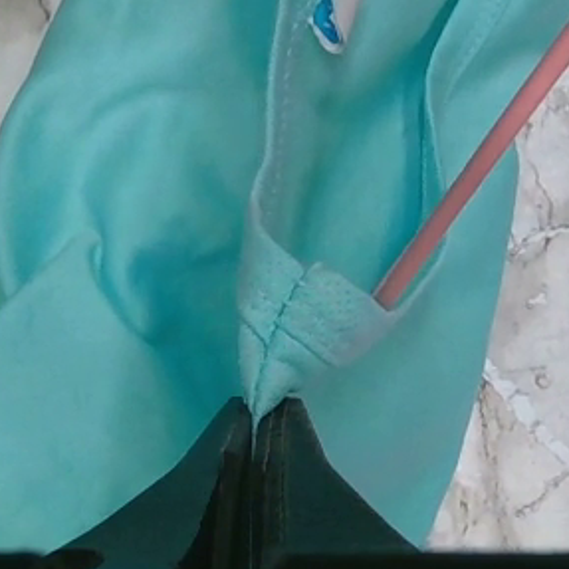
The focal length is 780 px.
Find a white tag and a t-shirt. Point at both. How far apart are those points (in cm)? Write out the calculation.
White tag: pixel (341, 0), depth ≈ 21.8 cm
T-shirt: pixel (155, 230), depth ≈ 22.4 cm
Difference across the image ≈ 8.4 cm
Depth difference = 22.4 - 21.8 = 0.6 cm
Straight-line distance = √(difference across the image² + depth difference²) = √(8.4² + 0.6²) = 8.4 cm
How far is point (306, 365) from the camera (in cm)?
14.4
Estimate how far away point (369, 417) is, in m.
0.216
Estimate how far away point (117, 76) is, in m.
0.227
